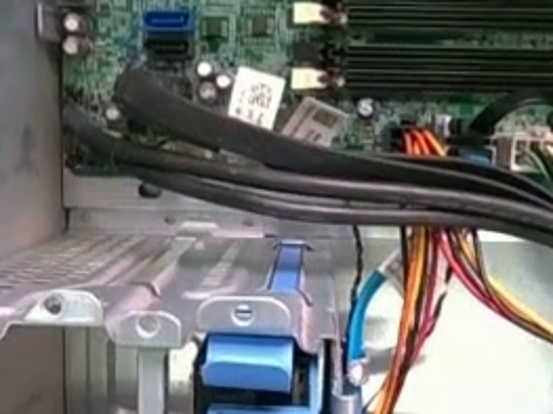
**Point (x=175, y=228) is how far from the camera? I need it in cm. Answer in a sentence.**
The depth of point (x=175, y=228) is 30.8 cm.

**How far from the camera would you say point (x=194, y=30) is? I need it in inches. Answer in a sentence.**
In camera coordinates, point (x=194, y=30) has a depth of 11.3 in.

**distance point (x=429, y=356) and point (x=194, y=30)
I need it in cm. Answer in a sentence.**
The real-world distance between point (x=429, y=356) and point (x=194, y=30) is approximately 14.8 cm.

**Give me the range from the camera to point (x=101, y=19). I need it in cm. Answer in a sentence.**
The estimated depth of point (x=101, y=19) from the camera is 29.0 cm.

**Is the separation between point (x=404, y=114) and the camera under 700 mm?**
yes

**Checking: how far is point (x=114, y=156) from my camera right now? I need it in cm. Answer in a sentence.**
Looking through the camera, point (x=114, y=156) is about 24.6 cm away.

